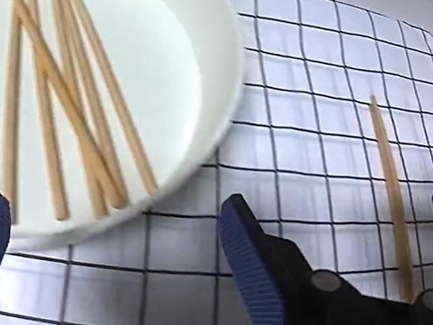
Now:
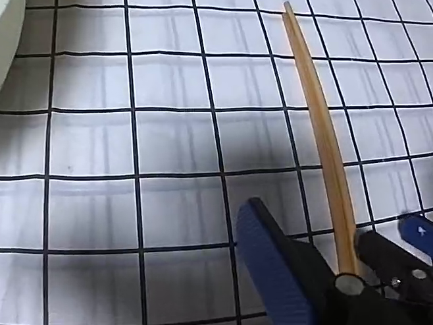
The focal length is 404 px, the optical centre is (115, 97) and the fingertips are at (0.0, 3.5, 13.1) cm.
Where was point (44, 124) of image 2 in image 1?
[214, 177]
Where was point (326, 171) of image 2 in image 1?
[396, 227]
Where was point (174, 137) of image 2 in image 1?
[302, 194]
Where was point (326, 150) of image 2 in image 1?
[397, 212]
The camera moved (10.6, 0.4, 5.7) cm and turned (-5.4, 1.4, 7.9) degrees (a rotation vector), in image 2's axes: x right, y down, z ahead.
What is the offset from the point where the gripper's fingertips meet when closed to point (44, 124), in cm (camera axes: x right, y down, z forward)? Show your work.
Same point in image 1: (214, 177)
Lens distortion: small
Without the rotation = (214, 177) rotated by (5.4, -1.4, -7.9) degrees = (210, 124)
Parallax in x = 210 - 44 = 166 px
Pixels from centre = 210 - 115 = 95 px
Depth = (focal length × move right - pixels from centre × move ahead) / parallax = (404 × 10.6 - 95 × 5.7) / 166 = (4282.4 - 541.5) / 166 = 3740.9 / 166 = 22.5 cm
Right of the camera = (x - centre x) × depth / focal length = (44 - 115) × 22.5 / 404 = -4.0 cm
Down from the camera = (y - centre y) × depth / focal length = (124 - 97) × 22.5 / 404 = 1.5 cm
Offset = (right, down, depth) - fingertips = (-4.0, 1.5, 22.5) - (0.0, 3.5, 13.1) = (-4.0, -2.0, 9.4) cm
Between the fingers? no
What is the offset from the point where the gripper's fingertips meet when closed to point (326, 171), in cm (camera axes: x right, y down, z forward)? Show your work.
Same point in image 1: (396, 227)
Lens distortion: too large to triangulate
Depth by eye ≈ 21.1 cm
Right of the camera ≈ 12.4 cm
Down from the camera ≈ 4.4 cm
Offset = (right, down, depth) - fingertips = (12.4, 4.4, 21.1) - (0.0, 3.5, 13.1) = (12.4, 0.9, 8.0) cm
Between the fingers? no
